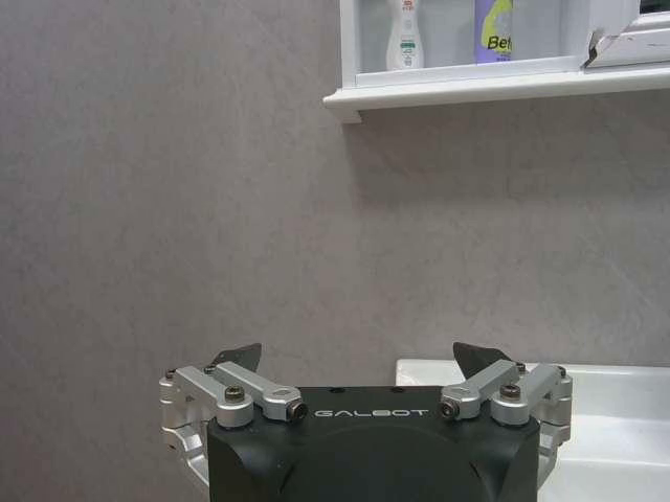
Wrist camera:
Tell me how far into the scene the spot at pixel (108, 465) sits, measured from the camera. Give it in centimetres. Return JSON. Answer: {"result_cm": 78.3}
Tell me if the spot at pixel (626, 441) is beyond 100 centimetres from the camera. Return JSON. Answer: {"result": false}
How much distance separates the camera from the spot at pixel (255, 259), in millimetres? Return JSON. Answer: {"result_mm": 670}
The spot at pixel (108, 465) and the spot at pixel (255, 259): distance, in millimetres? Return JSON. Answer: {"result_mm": 516}
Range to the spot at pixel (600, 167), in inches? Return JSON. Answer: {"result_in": 21.9}
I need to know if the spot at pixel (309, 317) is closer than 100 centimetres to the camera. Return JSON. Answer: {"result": true}
